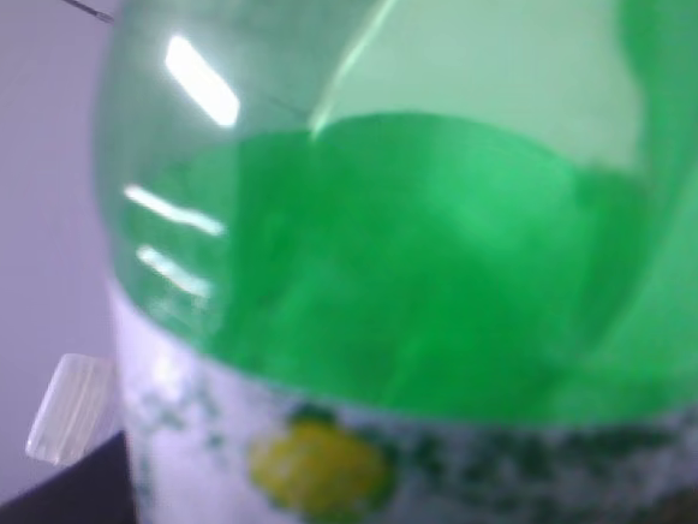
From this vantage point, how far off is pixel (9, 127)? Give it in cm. 37.2 centimetres.
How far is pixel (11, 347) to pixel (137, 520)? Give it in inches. 16.9 inches
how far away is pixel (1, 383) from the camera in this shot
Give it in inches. It's 17.5 inches away.
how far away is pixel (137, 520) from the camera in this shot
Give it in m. It's about 0.066 metres away.
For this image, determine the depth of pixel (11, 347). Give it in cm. Close to 43.3 centimetres.
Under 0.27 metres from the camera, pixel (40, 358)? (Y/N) N
